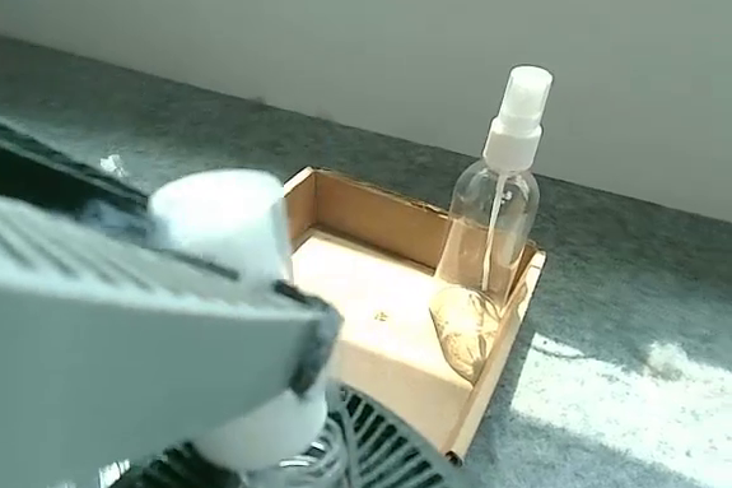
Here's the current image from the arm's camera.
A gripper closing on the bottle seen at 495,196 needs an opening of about 1.6 inches.
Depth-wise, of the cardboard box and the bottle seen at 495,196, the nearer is the bottle.
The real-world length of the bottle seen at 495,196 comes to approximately 5.9 inches.
